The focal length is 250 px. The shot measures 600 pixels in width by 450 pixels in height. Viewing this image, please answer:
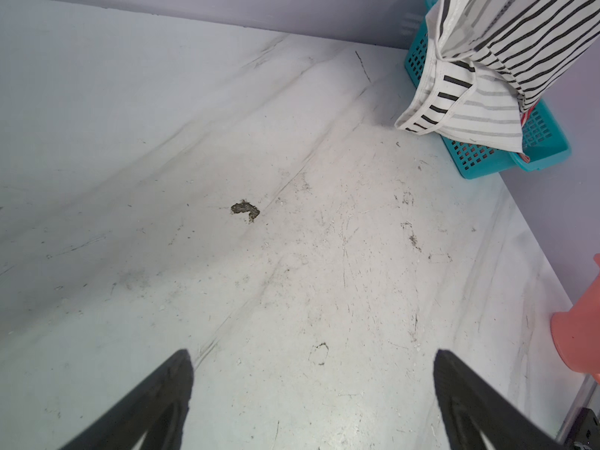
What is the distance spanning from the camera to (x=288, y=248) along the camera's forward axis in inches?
11.75

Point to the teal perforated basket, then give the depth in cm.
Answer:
(480, 159), 43.1 cm

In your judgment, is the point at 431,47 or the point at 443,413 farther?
the point at 431,47

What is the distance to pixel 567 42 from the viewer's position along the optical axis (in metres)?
0.278

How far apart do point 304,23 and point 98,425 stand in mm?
546

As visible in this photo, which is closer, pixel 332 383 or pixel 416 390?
pixel 332 383

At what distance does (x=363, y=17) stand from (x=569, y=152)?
0.483 metres

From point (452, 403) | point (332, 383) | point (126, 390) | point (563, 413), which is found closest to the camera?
point (452, 403)

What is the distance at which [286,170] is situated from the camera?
0.333 meters

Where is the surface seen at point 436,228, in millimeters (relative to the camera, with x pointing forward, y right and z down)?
(403, 226, 6)

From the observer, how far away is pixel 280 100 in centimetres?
36.9

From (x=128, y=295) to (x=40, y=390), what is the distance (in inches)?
2.94

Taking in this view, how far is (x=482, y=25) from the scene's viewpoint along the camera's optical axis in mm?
278

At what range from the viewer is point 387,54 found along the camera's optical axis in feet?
1.713

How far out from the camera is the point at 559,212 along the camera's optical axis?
1.669ft

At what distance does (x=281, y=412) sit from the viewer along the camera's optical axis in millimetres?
242

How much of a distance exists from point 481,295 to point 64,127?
0.573 meters

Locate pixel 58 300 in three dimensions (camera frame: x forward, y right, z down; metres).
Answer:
(0.215, -0.190, 0.056)
